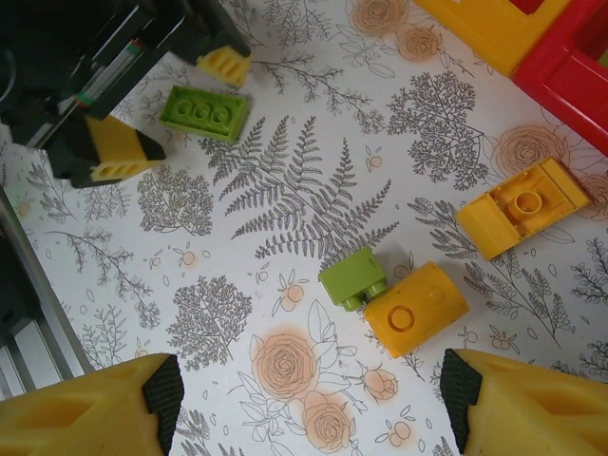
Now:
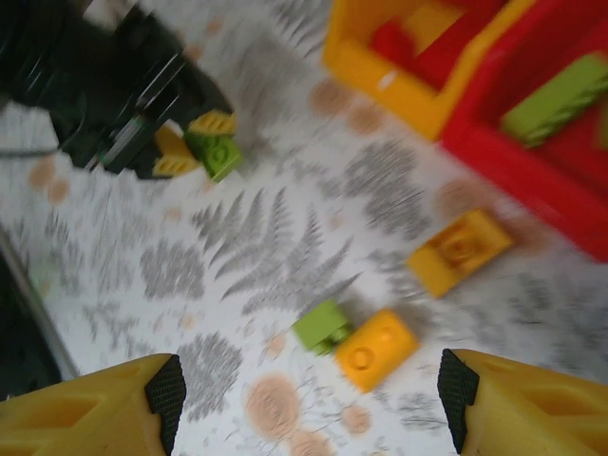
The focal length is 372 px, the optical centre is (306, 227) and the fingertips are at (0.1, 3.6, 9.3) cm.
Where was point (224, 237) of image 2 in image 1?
[238, 168]
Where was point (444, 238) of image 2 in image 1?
[503, 191]
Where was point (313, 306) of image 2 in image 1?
[341, 255]
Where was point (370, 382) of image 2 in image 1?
[403, 346]
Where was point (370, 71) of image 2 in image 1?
out of view
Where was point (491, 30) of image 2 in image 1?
out of view
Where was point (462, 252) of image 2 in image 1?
[524, 209]
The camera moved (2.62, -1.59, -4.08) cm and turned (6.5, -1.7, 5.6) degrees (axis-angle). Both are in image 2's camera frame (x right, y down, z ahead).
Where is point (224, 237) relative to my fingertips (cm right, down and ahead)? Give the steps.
Same point in image 1: (238, 168)
Lens distortion: small
Corrected for the turn = (238, 168) rotated by (-6.5, 1.7, -5.6) degrees = (247, 217)
Shift in x = 247 - 224 = 23 px
Pixels from centre = 247 - 306 = -59 px
Depth = (focal length · move right - pixels from centre · move ahead) / shift = (372 · 2.62 - (-59) · (-4.08)) / 23 = (974.64 - 240.72) / 23 = 733.92 / 23 = 31.9 cm
Right of the camera = (x - centre x) · depth / focal length = (224 - 306) · 31.9 / 372 = -7.0 cm
Down from the camera = (y - centre y) · depth / focal length = (237 - 227) · 31.9 / 372 = 0.9 cm
Offset = (right, down, depth) - fingertips = (-7.0, 0.9, 31.9) - (0.1, 3.6, 9.3) = (-7.1, -2.7, 22.6) cm
Is that point where the fingertips would close? no
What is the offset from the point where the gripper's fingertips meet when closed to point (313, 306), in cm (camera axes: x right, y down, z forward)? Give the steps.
Same point in image 1: (341, 255)
Lens distortion: small
Corrected for the turn = (341, 255) rotated by (-6.5, 1.7, -5.6) degrees = (357, 294)
Shift in x = 357 - 313 = 44 px
Pixels from centre = 357 - 306 = 51 px
Depth = (focal length · move right - pixels from centre · move ahead) / shift = (372 · 2.62 - 51 · (-4.08)) / 44 = (974.64 - (-208.08)) / 44 = 1182.72 / 44 = 26.9 cm
Right of the camera = (x - centre x) · depth / focal length = (313 - 306) · 26.9 / 372 = 0.5 cm
Down from the camera = (y - centre y) · depth / focal length = (306 - 227) · 26.9 / 372 = 5.7 cm
Offset = (right, down, depth) - fingertips = (0.5, 5.7, 26.9) - (0.1, 3.6, 9.3) = (0.4, 2.1, 17.6) cm
Is that point where the fingertips would close? no
